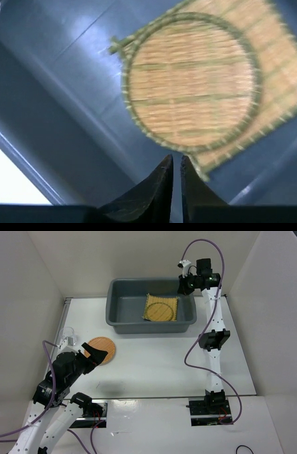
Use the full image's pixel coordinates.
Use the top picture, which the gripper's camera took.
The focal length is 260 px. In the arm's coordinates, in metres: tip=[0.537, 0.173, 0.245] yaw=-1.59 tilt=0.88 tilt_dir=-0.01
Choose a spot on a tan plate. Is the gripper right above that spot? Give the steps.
Tan plate: pixel (191, 82)
Where the gripper would land: (185, 141)
Gap right in the picture ≈ 0.009 m
Gap up in the picture ≈ 0.081 m
Picture right, in the arm's axes = (cos(yaw), sin(yaw)) = (cos(-1.59), sin(-1.59)) = (-0.019, -1.000)
Picture up, in the arm's axes = (-sin(yaw), cos(yaw)) = (1.000, -0.019)
Move = gap right × picture right + gap up × picture up = 0.009 × (-0.019, -1.000) + 0.081 × (1.000, -0.019) = (0.081, -0.011) m
Target = tip + move = (0.537, 0.173) + (0.081, -0.011) = (0.618, 0.162) m
Length of the move = √(0.081² + (-0.011)²) = 0.082 m
Lined up (within 0.02 m)? 0.082 ≥ 0.02, so no
